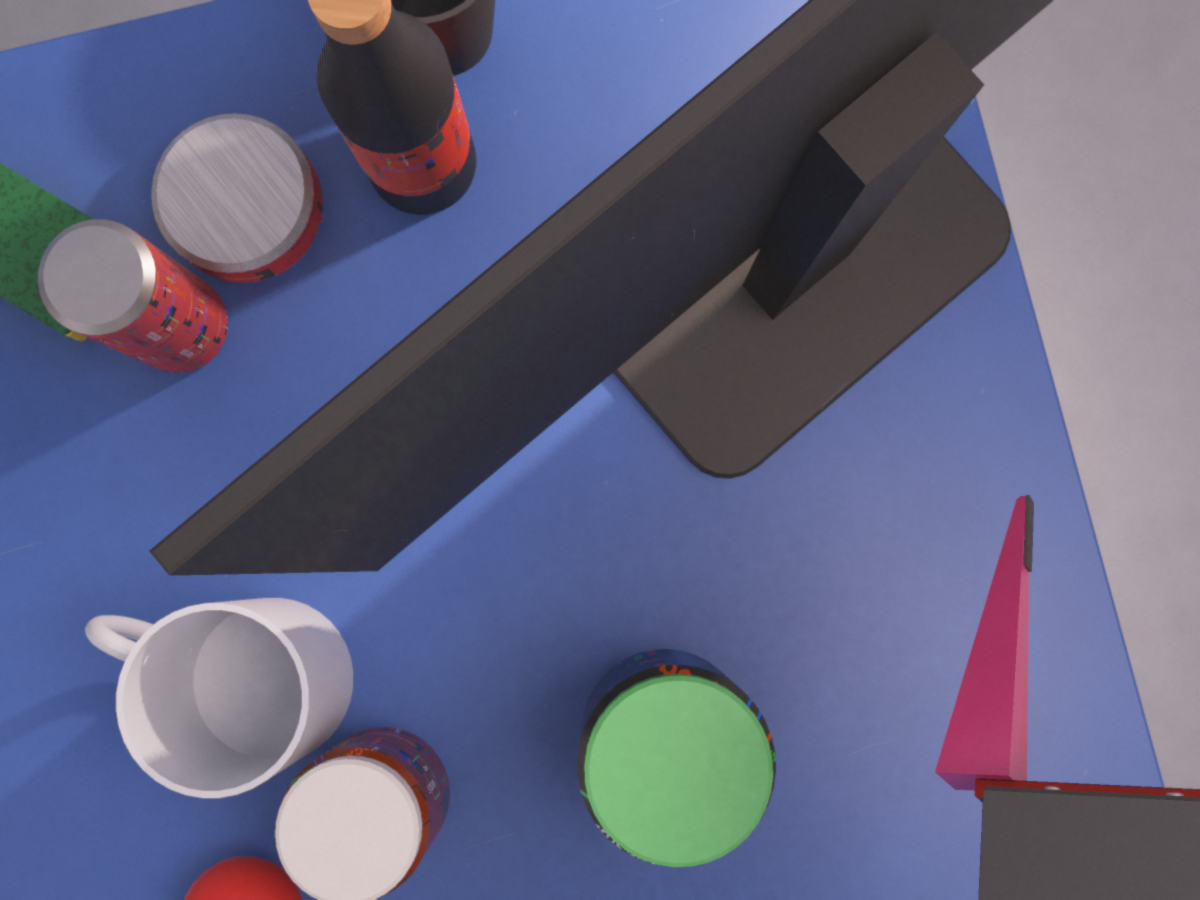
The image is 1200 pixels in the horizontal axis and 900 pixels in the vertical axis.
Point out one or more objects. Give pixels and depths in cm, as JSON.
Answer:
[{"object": "jar", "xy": [362, 815], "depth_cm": 63.8}]

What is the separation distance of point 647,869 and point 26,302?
1.445 feet

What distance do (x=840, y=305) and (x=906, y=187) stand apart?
0.243 ft

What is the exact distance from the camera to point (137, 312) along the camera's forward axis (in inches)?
25.12

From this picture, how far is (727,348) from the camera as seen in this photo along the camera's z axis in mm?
759

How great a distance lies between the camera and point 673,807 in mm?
604

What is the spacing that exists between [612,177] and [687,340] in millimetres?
404

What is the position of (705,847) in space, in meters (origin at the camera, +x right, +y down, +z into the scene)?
(0.045, 0.169, 0.603)

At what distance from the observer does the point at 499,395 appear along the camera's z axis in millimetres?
488

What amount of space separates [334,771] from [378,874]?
50 mm

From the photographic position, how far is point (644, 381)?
75.7 cm

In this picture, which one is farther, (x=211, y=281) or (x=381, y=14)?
(x=211, y=281)

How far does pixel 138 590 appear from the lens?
75.9 cm

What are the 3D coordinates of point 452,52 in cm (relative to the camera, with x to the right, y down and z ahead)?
(-7.6, -20.6, 73.4)

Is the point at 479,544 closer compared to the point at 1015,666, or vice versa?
the point at 1015,666

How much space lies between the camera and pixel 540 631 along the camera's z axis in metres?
0.756

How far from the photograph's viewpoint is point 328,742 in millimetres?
752

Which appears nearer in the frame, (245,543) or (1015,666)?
(245,543)
